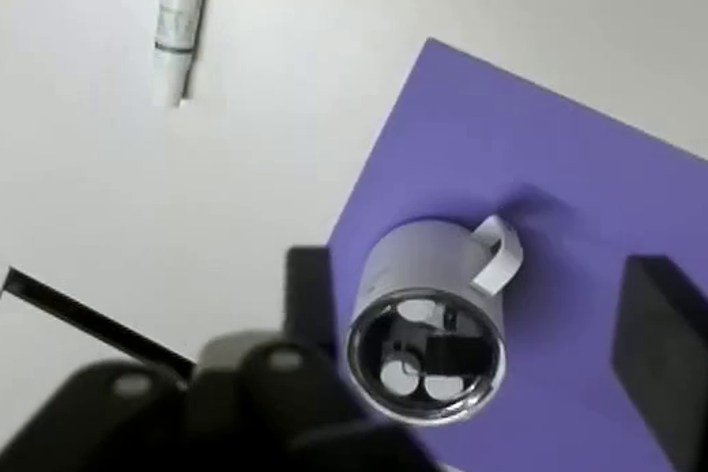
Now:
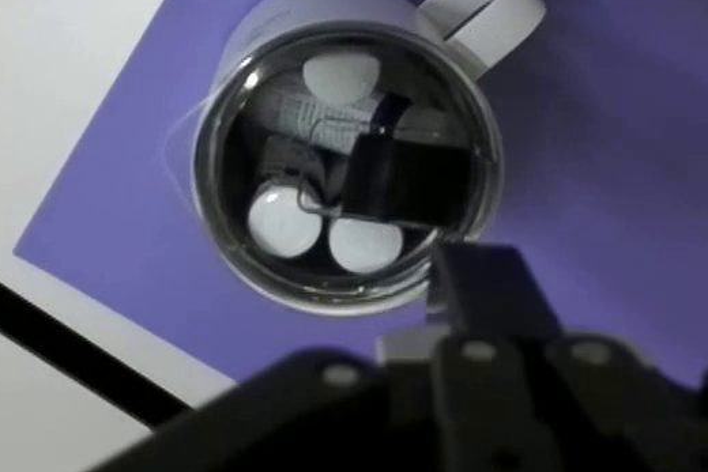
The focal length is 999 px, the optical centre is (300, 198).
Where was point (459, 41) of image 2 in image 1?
[478, 283]
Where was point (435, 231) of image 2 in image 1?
[477, 379]
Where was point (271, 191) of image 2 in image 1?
[390, 362]
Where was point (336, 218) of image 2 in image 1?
[425, 376]
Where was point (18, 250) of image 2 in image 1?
hidden
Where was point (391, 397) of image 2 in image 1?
on the gripper
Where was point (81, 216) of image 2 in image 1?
hidden
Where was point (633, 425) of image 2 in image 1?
on the gripper
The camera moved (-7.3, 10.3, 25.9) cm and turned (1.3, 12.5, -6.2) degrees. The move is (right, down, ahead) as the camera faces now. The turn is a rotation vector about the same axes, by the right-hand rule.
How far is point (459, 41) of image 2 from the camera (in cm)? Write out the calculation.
Match in image 1: (478, 283)
Lens distortion: small
Corrected for the turn = (478, 283) rotated by (-1.3, -12.5, 6.2) degrees = (247, 311)
Parallax in y = 311 - 41 = 270 px
Pixels from centre = 311 - 198 = 113 px
Depth = (focal length × move down - pixels from centre × move ahead) / parallax = (999 × 10.3 - 113 × 25.9) / 270 = (10289.7 - 2926.7) / 270 = 7363 / 270 = 27.3 cm
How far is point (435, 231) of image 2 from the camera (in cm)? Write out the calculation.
Match in image 1: (477, 379)
Lens distortion: small
Corrected for the turn = (477, 379) rotated by (-1.3, -12.5, 6.2) degrees = (236, 406)
Parallax in x = 236 - 435 = -199 px
Pixels from centre = 236 - 300 = -64 px
Depth = (focal length × move right - pixels from centre × move ahead) / parallax = (999 × (-7.3) - (-64) × 25.9) / (-199) = (-7292.7 - (-1657.6)) / (-199) = -5635.1 / (-199) = 28.3 cm
